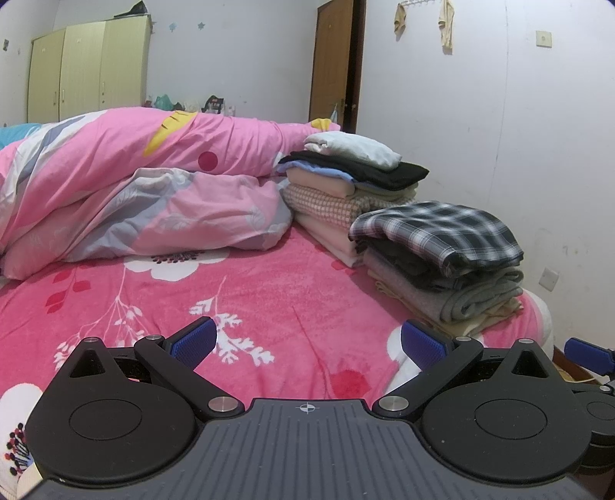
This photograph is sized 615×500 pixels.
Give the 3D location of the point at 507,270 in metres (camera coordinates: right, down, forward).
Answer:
(0.341, 0.024, 0.411)

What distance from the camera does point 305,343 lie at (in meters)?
0.384

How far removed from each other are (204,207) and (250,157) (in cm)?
21.0

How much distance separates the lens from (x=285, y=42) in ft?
6.585

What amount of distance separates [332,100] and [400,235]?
1.968 metres

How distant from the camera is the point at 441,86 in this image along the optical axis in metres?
1.243

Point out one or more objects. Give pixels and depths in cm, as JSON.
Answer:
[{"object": "pink flowered blanket", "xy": [250, 300], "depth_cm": 46.4}, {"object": "bunched pink duvet", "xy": [135, 185], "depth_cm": 51.9}, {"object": "black-and-white plaid garment", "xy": [438, 231], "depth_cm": 36.2}, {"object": "brown door", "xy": [334, 65], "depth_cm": 185.3}]

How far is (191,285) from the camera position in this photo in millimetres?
487

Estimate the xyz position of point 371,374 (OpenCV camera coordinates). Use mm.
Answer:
(80, 149, 338)

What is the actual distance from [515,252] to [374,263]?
0.844 ft

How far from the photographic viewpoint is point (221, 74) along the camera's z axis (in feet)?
6.338

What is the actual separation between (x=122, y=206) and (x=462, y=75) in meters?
1.566

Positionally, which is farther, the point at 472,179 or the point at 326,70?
the point at 326,70

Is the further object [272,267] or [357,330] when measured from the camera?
[272,267]

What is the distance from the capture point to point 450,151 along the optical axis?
1323 mm

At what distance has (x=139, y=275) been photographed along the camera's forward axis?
19.77 inches

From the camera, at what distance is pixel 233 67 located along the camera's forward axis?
1943 millimetres

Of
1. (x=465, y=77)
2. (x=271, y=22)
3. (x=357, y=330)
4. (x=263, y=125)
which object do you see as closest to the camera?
(x=357, y=330)
